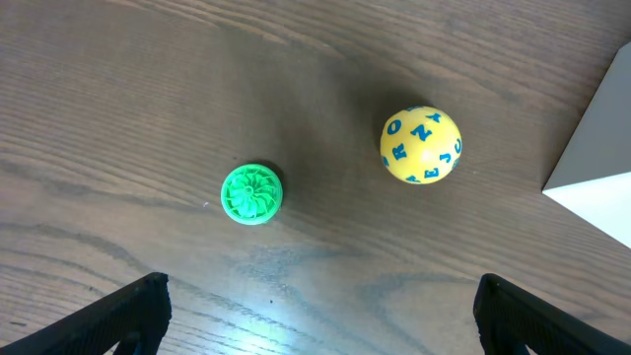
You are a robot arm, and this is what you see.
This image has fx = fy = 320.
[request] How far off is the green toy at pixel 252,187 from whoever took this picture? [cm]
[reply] Around 26.8 cm.
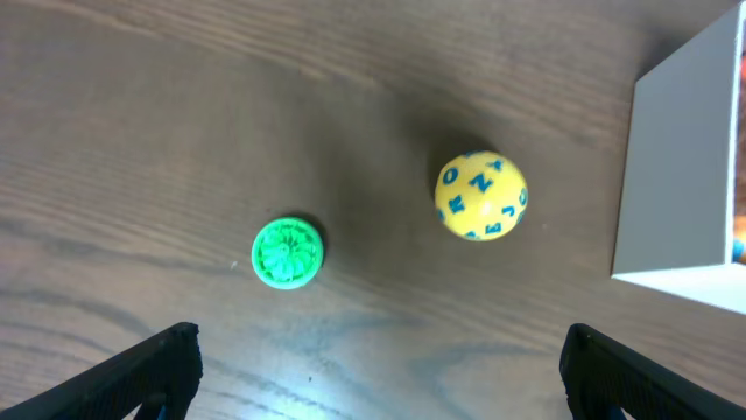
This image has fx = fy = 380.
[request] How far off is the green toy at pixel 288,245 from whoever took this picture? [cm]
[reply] Around 27.7 cm.
